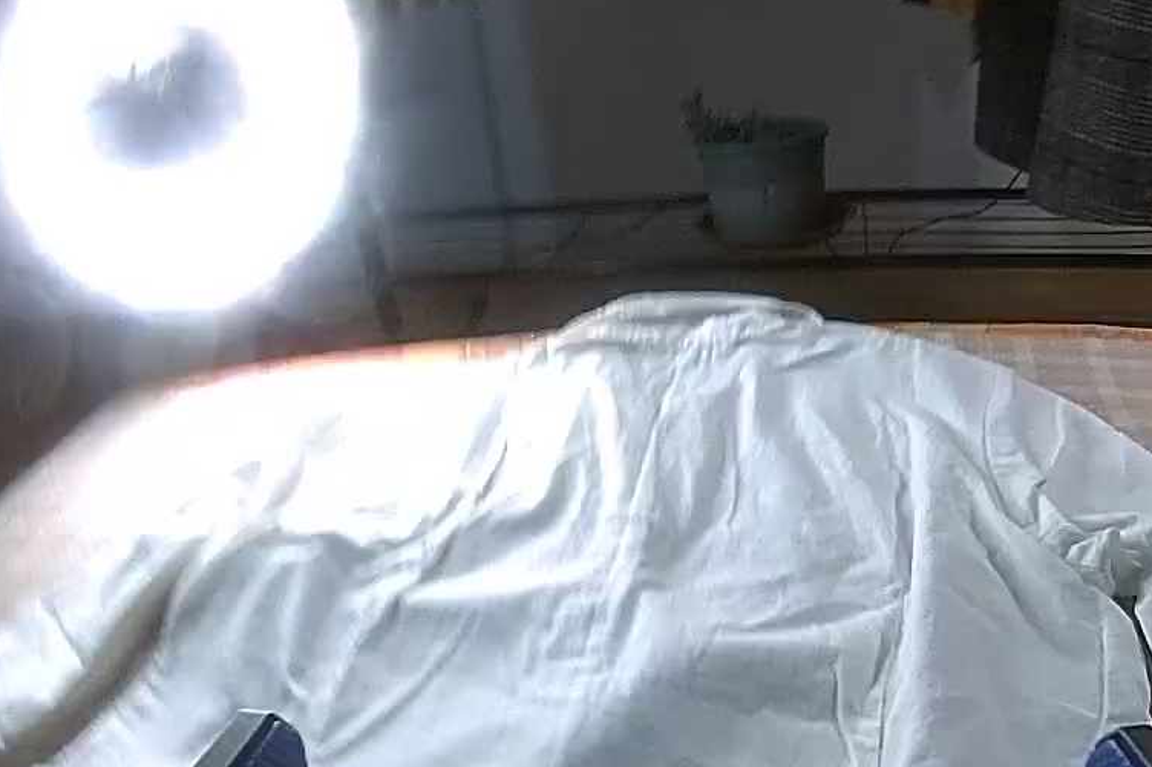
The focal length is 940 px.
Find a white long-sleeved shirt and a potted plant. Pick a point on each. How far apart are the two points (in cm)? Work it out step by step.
White long-sleeved shirt: pixel (680, 763), depth ≈ 27.6 cm
Potted plant: pixel (765, 173), depth ≈ 84.0 cm
Difference in the image plane ≈ 35.2 cm
Depth difference = 84.0 - 27.6 = 56.4 cm
Distance = √(difference in the image plane² + depth difference²) = √(35.2² + 56.4²) = 66.5 cm
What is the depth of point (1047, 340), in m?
0.471
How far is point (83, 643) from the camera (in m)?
0.361
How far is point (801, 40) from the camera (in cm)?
113.1
